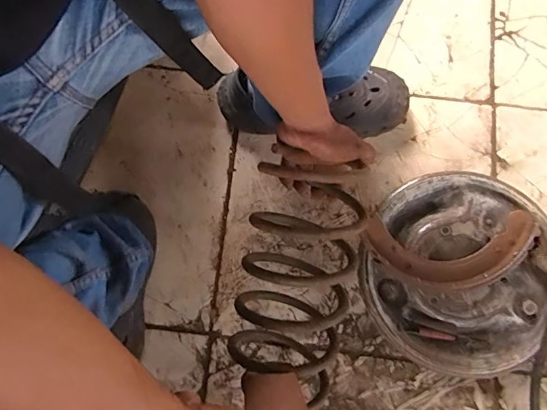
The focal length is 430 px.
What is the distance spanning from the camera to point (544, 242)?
0.608 meters

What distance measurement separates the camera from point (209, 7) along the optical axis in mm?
315

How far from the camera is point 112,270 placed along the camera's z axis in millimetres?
518

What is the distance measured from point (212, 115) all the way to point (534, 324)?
1.797 feet

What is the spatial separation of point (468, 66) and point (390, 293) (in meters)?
0.408

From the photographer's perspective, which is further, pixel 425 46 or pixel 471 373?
pixel 425 46

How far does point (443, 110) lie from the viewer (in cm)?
70.7

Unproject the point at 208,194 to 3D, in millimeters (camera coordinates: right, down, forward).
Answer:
(-101, -17, 666)

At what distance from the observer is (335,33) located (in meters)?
0.458

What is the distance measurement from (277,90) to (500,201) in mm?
403

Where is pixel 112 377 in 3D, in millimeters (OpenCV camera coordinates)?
(-116, 123, 309)

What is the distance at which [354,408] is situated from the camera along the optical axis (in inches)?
24.01

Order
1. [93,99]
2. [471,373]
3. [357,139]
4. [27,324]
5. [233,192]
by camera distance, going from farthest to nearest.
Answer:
1. [233,192]
2. [471,373]
3. [357,139]
4. [93,99]
5. [27,324]

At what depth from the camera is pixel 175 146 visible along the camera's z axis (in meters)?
0.677

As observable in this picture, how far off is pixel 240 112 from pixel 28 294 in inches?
16.85

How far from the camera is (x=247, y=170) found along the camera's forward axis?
2.208 feet

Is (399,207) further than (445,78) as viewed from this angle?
No

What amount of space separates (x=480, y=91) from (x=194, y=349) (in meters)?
0.611

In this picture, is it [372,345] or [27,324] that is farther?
[372,345]

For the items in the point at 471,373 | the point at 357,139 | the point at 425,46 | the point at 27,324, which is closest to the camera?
the point at 27,324

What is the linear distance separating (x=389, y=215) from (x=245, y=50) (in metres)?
0.363

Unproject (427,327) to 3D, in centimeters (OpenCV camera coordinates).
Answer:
(20.8, 16.6, 59.8)

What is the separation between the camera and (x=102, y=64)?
0.360 m
